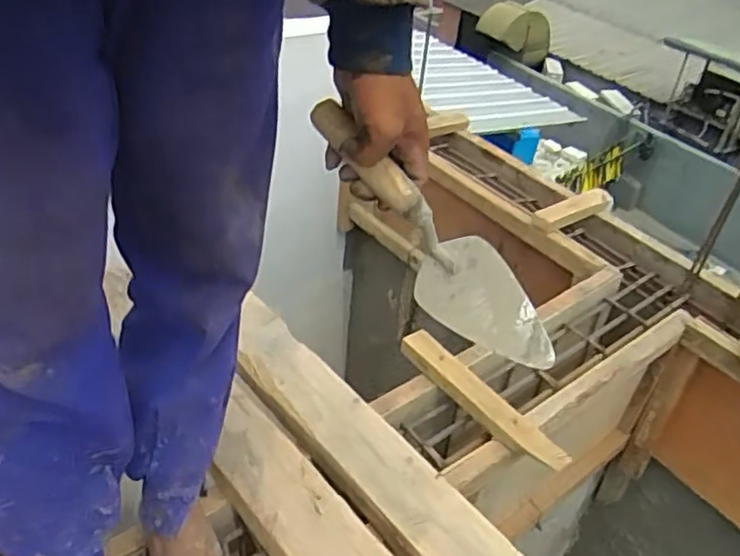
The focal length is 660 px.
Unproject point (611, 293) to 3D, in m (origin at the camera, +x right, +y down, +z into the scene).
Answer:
(0.541, 0.034, 1.454)

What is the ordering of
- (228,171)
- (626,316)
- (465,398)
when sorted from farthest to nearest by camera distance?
(626,316) → (465,398) → (228,171)

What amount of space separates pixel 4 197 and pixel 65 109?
0.072 meters

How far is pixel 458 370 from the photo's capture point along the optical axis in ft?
3.676

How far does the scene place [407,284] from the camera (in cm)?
222.3

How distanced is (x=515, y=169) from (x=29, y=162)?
1.528 meters

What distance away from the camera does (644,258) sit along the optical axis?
5.110 feet

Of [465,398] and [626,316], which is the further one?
[626,316]

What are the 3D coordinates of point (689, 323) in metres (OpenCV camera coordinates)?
(0.659, 0.094, 1.337)

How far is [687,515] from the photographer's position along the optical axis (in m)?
1.591

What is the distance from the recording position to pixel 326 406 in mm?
1025

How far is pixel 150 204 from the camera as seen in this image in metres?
0.568

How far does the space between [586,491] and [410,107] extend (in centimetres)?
143.2

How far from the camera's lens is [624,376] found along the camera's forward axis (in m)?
1.261

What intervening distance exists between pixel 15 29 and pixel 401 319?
187.7cm

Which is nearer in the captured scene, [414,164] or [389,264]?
[414,164]

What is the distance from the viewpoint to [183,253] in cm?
59.3

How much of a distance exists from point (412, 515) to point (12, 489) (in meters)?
0.494

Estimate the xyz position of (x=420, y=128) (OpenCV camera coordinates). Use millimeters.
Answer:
(41, -121, 532)

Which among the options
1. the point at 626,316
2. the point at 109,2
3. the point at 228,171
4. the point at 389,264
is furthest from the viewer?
the point at 389,264

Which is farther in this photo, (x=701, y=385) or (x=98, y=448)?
(x=701, y=385)

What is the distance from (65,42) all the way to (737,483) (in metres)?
1.498

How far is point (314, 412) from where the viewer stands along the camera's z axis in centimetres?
100.9
